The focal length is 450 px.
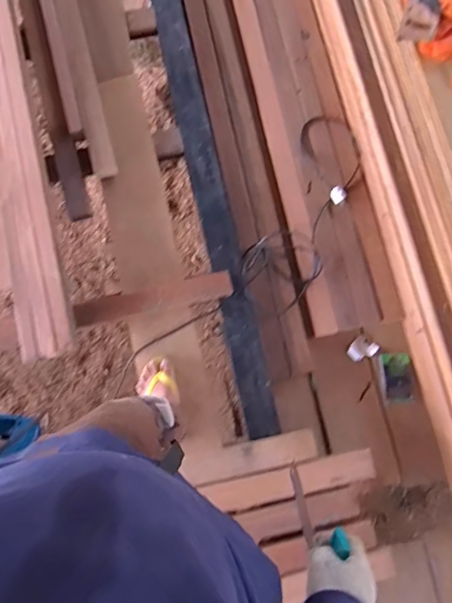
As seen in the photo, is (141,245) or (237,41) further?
(237,41)

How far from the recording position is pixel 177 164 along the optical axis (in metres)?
2.239

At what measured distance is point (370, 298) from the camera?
1.469 meters

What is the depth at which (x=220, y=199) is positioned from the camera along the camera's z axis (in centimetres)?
142.2

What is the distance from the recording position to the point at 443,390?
1354mm

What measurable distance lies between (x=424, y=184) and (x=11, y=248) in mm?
1239

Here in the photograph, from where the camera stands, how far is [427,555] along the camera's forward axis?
4.659 feet

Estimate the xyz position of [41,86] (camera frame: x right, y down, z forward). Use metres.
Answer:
(-0.615, -0.720, 1.444)

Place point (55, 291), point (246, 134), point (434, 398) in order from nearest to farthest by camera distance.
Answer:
point (55, 291), point (434, 398), point (246, 134)

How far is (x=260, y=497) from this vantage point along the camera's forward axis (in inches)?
48.72

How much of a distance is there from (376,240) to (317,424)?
61.1 cm

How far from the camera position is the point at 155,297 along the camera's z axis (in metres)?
1.304

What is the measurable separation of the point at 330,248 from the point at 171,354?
2.018ft

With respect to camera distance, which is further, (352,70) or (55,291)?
(352,70)

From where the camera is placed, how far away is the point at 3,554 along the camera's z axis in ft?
0.811

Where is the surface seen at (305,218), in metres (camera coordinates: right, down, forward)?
(0.261, -0.279, 1.465)

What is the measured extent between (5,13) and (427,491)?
259.1cm

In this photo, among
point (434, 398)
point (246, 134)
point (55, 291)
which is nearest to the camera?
point (55, 291)

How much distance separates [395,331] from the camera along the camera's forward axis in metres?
1.453

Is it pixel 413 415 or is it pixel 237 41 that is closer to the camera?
pixel 413 415

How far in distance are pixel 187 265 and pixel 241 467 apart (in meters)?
1.244

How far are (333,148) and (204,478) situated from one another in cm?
112.1

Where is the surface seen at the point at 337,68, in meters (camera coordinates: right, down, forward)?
(0.388, -0.811, 1.517)
